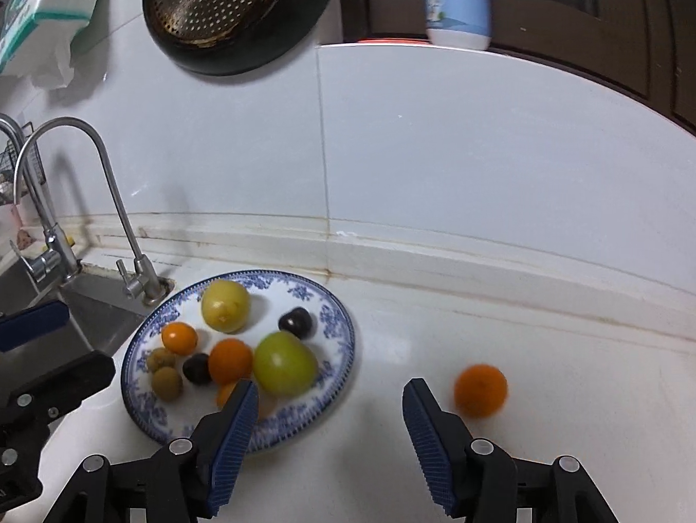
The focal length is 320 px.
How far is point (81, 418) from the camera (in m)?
0.215
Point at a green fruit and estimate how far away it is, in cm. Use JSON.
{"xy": [284, 369], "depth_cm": 21.3}
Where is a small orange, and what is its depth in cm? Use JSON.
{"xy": [481, 387], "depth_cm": 19.8}
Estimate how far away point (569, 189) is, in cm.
22.3
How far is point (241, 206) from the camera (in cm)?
36.1
